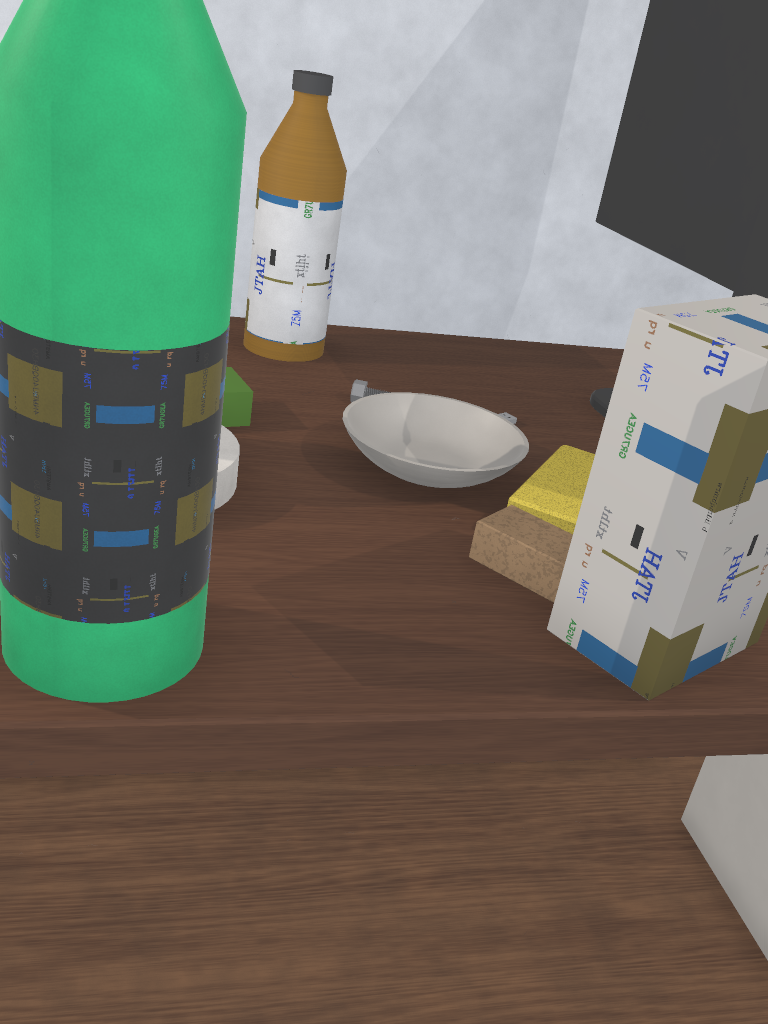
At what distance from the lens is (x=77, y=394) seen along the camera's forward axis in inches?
13.71

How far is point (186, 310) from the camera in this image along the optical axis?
13.72 inches

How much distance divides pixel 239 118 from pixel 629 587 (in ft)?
0.89

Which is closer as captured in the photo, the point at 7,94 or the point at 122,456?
the point at 7,94

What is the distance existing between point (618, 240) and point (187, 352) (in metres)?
0.83

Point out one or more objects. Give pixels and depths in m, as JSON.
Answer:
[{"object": "box", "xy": [675, 500], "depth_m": 0.438}]

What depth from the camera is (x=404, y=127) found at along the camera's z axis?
3.194 feet

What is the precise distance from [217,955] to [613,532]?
0.83 m

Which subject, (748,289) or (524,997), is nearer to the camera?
(748,289)

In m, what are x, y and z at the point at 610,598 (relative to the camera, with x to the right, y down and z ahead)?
(0.109, 0.042, 0.477)

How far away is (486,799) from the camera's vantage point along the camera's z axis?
1.36 m

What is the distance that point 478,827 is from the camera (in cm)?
131.0

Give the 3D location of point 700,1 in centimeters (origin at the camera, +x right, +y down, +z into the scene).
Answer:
(25.7, -41.5, 80.5)

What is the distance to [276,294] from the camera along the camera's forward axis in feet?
2.58

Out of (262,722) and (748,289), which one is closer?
(262,722)

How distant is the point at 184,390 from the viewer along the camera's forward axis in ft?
1.19

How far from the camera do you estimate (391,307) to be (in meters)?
1.06

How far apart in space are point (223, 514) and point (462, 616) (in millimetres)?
154
